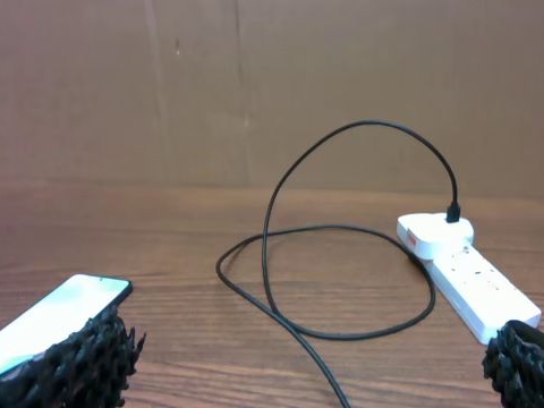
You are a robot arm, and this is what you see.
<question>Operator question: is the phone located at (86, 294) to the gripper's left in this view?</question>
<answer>yep</answer>
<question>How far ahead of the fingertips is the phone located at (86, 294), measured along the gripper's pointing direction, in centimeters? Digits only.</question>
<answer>22.7</answer>
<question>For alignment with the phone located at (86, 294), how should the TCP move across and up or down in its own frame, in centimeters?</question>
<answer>left by 24.1; down by 16.9</answer>
